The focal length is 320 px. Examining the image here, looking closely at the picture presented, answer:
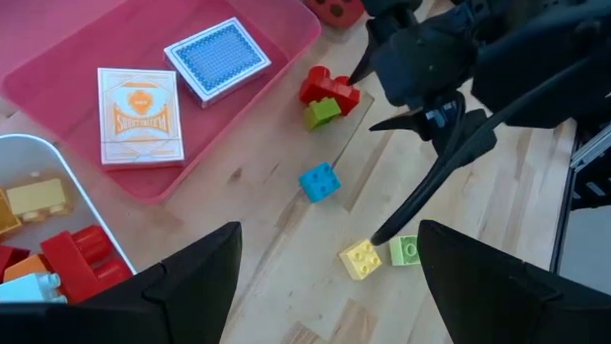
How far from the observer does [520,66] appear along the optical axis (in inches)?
6.91

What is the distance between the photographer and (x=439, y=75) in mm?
233

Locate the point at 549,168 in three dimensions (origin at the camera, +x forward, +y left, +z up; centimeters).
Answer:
(54.1, -41.0, 0.6)

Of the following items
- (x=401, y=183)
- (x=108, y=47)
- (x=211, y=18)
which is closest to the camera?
(x=108, y=47)

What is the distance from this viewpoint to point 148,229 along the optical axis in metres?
0.287

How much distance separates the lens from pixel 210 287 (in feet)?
0.254

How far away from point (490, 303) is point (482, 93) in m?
0.159

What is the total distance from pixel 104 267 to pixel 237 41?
0.251 metres

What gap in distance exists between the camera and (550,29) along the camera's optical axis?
0.159 metres

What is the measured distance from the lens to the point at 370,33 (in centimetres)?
29.8

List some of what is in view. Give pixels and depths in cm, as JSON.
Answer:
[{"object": "white tray", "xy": [41, 155], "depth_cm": 22.5}]

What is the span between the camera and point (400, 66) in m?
0.230

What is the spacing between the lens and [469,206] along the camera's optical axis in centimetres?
44.6

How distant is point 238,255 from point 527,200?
53.9cm

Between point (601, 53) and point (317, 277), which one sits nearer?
point (601, 53)

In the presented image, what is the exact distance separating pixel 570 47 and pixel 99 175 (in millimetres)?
344

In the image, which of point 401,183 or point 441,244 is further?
point 401,183

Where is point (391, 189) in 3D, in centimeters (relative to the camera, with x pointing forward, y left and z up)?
(40.2, -10.7, -2.2)
